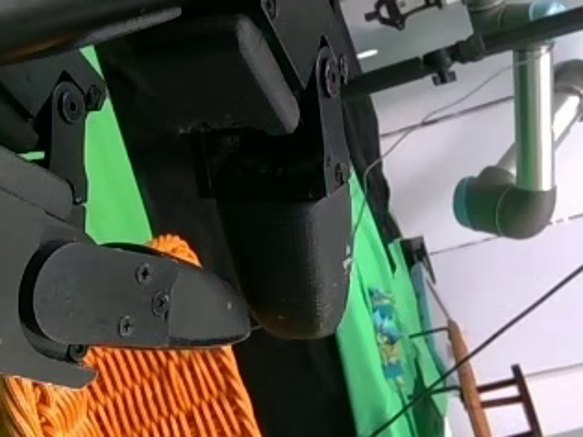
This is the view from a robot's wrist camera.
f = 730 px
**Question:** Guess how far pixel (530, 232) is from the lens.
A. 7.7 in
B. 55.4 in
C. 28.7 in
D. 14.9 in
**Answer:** B

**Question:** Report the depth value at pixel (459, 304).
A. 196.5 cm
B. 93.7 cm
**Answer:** A

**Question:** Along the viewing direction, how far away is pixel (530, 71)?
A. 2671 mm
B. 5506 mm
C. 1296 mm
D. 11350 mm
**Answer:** C

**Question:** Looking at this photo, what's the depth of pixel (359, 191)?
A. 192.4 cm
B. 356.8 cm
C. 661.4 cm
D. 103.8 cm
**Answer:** D

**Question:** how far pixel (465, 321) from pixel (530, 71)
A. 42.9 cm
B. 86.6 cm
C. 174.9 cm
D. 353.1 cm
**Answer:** B

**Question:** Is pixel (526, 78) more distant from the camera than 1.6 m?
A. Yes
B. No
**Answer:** B

